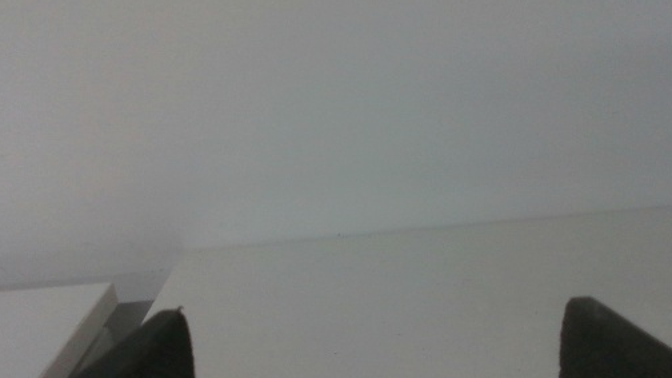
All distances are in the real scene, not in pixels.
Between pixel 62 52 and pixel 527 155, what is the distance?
47.6 cm

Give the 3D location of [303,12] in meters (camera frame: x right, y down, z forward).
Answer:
(-0.031, -0.168, 0.579)

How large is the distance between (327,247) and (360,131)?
13.0 centimetres

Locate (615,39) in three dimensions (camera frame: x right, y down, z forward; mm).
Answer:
(270, -145, 576)

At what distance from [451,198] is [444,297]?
0.147 m

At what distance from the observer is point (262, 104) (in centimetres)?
61.4

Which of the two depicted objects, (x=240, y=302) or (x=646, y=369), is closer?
(x=646, y=369)

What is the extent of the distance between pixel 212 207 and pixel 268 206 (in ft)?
0.198

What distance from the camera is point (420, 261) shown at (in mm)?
593

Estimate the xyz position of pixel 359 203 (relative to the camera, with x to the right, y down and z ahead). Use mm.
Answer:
(25, 16, 650)

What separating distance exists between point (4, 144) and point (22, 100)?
2.11 inches

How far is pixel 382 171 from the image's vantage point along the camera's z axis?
63.5 cm

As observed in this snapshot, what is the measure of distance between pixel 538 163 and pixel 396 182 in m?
0.149

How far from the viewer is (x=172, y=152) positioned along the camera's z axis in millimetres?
637

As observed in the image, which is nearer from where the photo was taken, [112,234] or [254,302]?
[254,302]

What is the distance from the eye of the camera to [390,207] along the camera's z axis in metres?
0.650

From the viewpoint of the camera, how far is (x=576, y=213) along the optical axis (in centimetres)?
64.5

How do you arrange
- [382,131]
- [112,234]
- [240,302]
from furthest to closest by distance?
1. [112,234]
2. [382,131]
3. [240,302]

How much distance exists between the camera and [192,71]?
0.604 meters

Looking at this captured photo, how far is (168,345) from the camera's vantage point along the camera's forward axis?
105mm

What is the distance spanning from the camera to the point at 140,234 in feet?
2.215

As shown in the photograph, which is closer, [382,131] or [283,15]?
[283,15]

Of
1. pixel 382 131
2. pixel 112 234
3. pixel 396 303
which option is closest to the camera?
pixel 396 303
